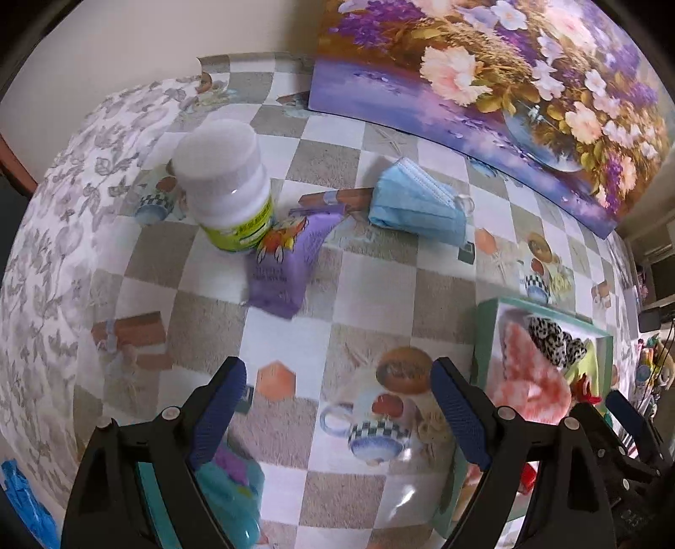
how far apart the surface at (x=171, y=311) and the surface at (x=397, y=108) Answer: Approx. 0.313 metres.
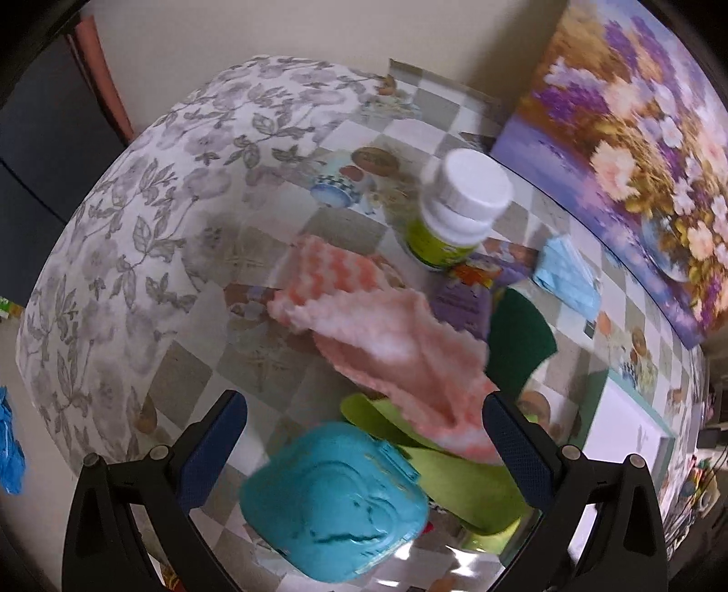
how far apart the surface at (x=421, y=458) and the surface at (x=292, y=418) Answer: Approx. 0.106 metres.
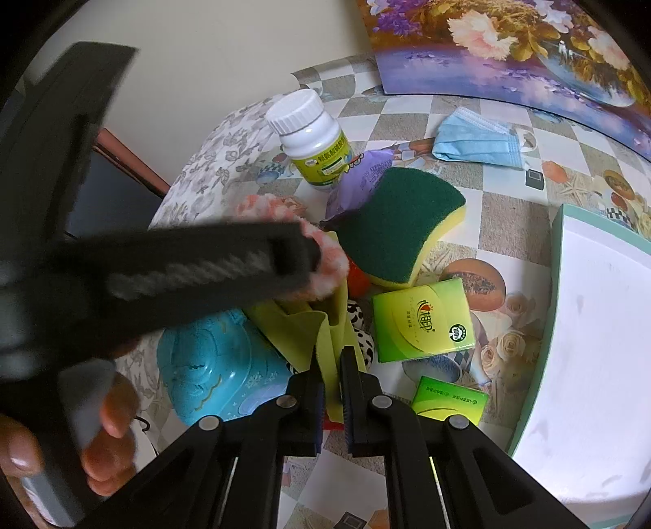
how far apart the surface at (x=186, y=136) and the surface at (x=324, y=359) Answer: Approx. 1.007 metres.
